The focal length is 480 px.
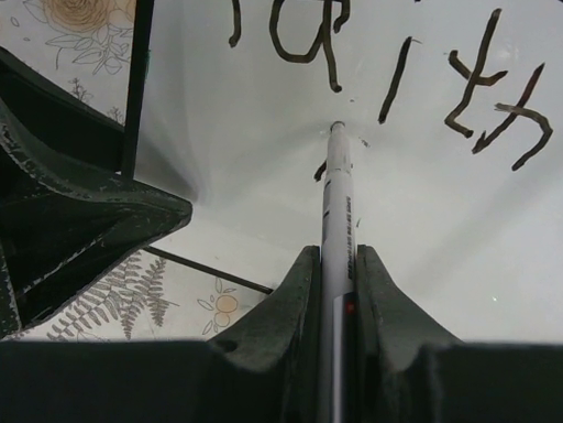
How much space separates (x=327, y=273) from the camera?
124mm

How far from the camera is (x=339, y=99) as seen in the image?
173 millimetres

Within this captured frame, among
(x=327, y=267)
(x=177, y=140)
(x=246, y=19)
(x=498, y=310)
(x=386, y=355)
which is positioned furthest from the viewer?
(x=498, y=310)

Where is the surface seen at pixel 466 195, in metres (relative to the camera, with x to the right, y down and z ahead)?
(0.078, -0.007, 0.193)

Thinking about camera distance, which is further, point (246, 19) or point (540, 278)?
point (540, 278)

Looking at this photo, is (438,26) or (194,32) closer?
(438,26)

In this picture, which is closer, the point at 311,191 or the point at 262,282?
the point at 311,191

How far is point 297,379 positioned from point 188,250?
0.203 m

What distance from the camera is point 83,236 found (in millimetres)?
178

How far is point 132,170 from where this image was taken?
0.228 meters

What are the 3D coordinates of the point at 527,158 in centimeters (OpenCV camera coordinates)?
(9.5, -2.0, 17.2)

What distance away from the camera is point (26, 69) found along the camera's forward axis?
0.182 metres

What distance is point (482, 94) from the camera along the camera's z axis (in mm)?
158

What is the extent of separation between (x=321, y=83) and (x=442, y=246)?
0.102 meters

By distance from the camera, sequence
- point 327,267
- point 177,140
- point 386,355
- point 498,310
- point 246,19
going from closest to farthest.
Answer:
point 386,355 < point 327,267 < point 246,19 < point 177,140 < point 498,310

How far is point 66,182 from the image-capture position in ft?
0.472

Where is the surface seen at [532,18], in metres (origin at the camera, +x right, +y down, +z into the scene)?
(0.076, -0.059, 0.134)

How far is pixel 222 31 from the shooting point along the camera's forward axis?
163mm

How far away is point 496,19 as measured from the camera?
137 millimetres

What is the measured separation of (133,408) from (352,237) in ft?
0.359

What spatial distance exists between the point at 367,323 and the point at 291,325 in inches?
0.56

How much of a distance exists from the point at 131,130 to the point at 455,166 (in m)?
0.136

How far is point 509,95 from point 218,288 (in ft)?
0.673
